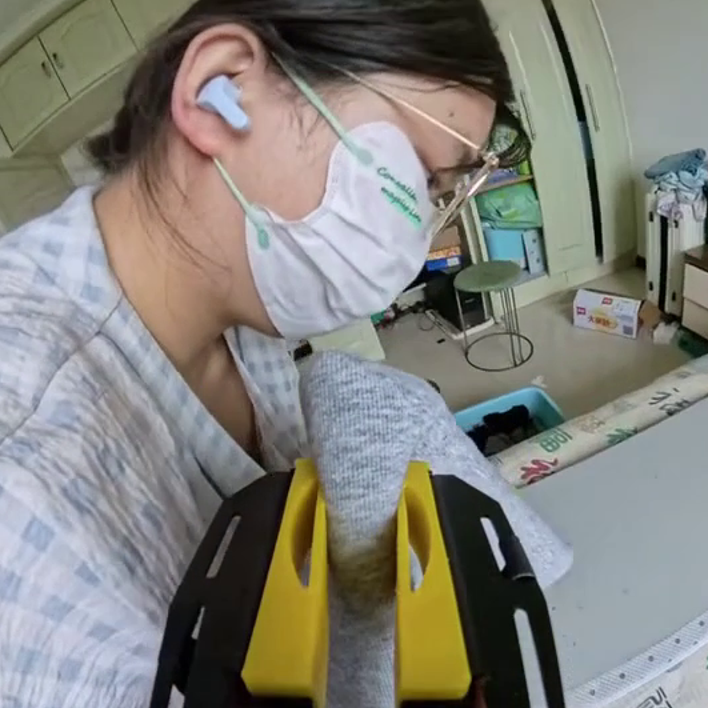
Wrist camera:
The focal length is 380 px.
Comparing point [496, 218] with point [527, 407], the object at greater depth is point [496, 218].
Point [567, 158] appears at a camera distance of 2.36 metres.
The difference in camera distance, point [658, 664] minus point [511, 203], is -2.13 metres.
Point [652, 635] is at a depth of 0.51 metres.
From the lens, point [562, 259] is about 2.73 metres away.
